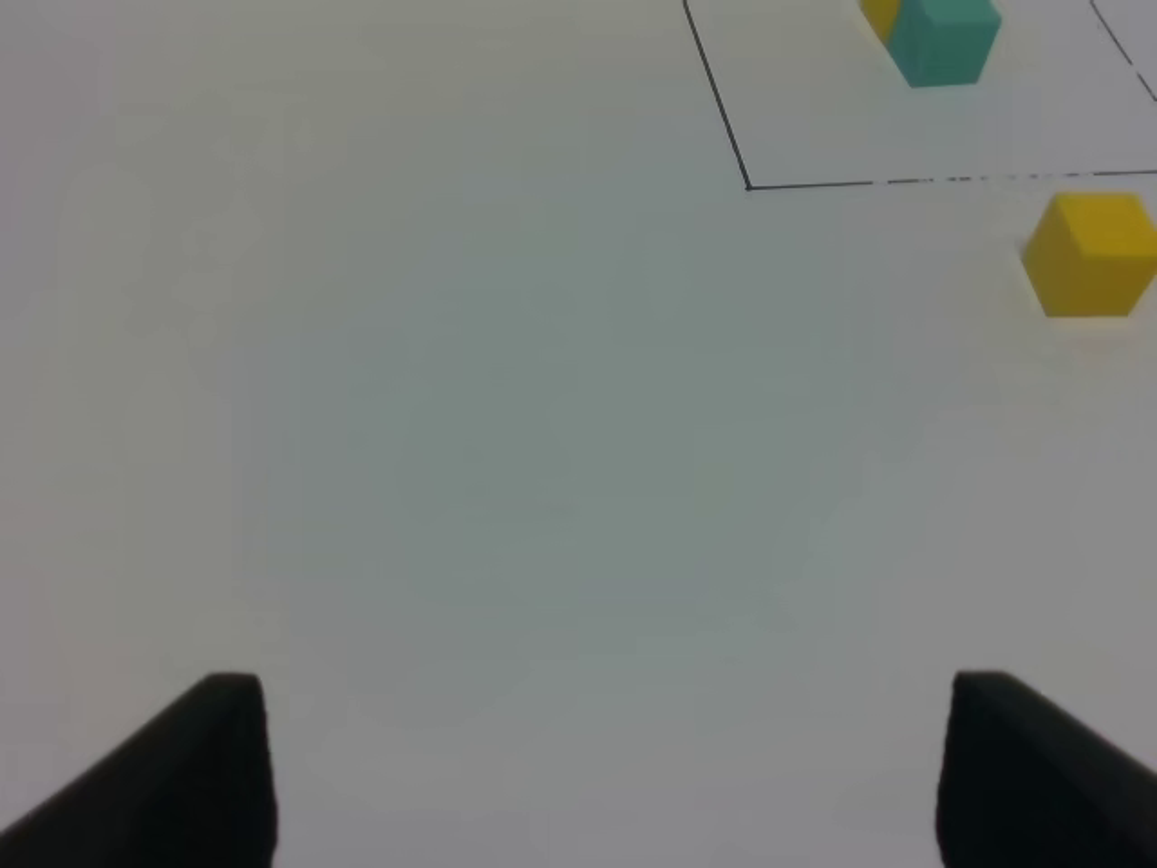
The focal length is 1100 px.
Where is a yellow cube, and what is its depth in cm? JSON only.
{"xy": [1091, 254], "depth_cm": 47.1}
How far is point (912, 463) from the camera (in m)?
0.436
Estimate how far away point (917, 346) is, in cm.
47.6
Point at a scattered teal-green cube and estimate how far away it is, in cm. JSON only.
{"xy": [942, 40], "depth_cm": 57.8}
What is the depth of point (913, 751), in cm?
36.3
